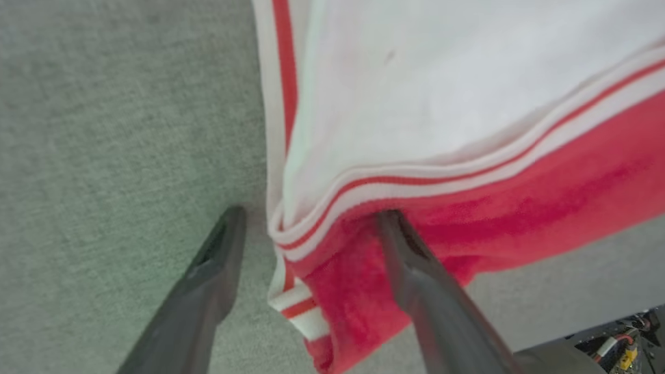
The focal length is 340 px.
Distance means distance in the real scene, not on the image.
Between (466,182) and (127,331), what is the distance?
0.111 m

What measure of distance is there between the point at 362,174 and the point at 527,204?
0.053m

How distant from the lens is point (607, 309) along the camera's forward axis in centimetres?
13.8

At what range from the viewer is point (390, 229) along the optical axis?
90 mm

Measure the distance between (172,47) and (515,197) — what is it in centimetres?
9.9

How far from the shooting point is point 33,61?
0.063 m

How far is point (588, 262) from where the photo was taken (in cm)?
12.3

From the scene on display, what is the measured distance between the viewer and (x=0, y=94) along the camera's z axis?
0.211 feet

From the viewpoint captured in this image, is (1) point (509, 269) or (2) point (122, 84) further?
(1) point (509, 269)

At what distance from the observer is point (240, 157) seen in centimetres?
8.0

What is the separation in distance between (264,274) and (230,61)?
0.064 metres

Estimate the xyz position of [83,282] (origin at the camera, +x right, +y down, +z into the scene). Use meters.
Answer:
(-0.070, 0.027, 0.090)

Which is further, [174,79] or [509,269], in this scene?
[509,269]

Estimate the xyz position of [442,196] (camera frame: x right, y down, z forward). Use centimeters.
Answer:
(3.0, 0.2, 9.5)

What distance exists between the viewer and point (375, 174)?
88 millimetres

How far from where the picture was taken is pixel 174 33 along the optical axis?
65 mm

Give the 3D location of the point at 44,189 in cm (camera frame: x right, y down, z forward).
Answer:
(-6.9, 0.1, 7.5)

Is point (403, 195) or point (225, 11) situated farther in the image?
point (403, 195)

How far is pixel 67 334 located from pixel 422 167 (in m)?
0.118

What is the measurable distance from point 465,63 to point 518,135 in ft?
0.086

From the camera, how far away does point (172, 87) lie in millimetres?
69
